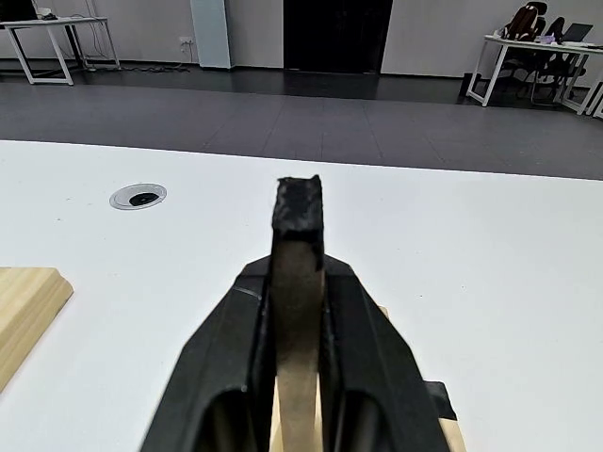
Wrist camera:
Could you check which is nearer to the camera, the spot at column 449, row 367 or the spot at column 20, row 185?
The spot at column 449, row 367
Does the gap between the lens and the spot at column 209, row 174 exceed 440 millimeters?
No
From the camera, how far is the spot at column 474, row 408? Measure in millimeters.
150 millimeters
